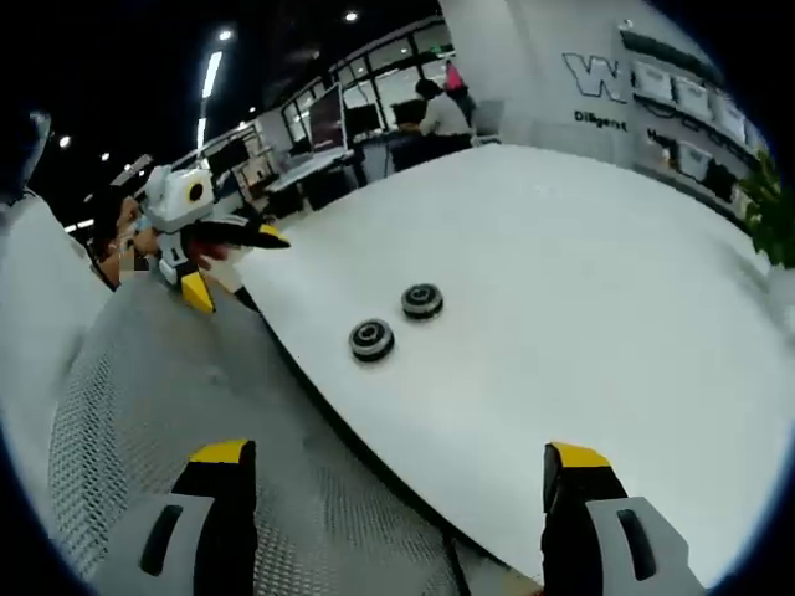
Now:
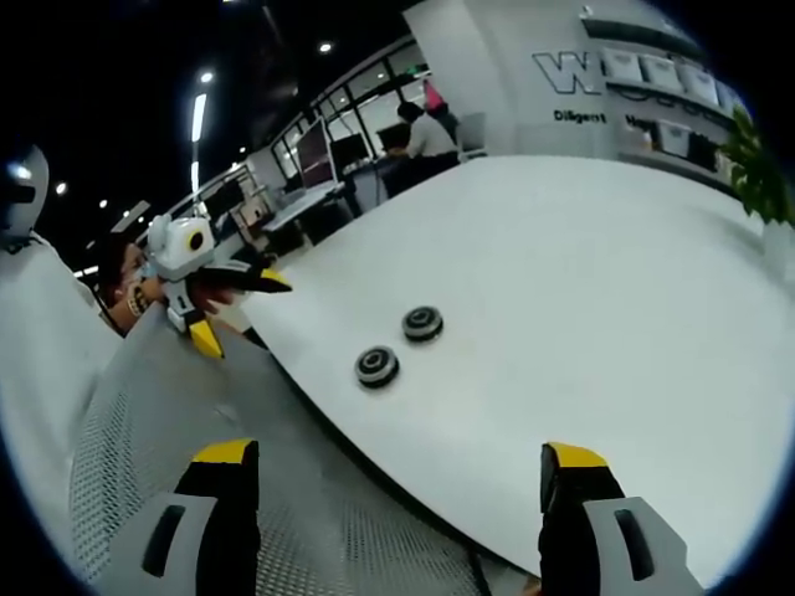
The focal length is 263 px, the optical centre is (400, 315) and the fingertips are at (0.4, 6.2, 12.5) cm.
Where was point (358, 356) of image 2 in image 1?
[353, 328]
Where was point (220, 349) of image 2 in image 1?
[212, 303]
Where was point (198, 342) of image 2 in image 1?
[189, 295]
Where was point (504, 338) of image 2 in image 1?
[505, 325]
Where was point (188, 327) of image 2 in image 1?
[179, 279]
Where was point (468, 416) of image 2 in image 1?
[463, 401]
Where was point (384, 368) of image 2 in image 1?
[379, 342]
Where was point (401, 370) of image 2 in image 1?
[396, 345]
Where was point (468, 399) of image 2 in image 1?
[464, 383]
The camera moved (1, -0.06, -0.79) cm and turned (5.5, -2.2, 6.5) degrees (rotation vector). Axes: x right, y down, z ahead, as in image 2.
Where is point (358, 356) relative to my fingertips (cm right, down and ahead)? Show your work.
Same point in image 1: (353, 328)
Lens distortion: small
Without the rotation = (353, 328) rotated by (-5.5, 2.2, -6.5) degrees = (366, 358)
Shift in x = 366 - 358 = 8 px, too small to triangulate
Depth: about 26.0 cm
Right of the camera: about -4.3 cm
Down from the camera: about 4.2 cm
Offset = (right, down, depth) - fingertips = (-4.3, 4.2, 26.0) - (0.4, 6.2, 12.5) = (-4.7, -2.0, 13.5) cm
Between the fingers? no
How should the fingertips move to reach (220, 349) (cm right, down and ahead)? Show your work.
Same point in image 1: (212, 303)
Lens distortion: too large to triangulate
Depth: about 20.5 cm
Right of the camera: about -17.1 cm
Down from the camera: about 3.2 cm
Offset = (right, down, depth) - fingertips = (-17.1, 3.2, 20.5) - (0.4, 6.2, 12.5) = (-17.5, -3.0, 8.0) cm
Between the fingers? no
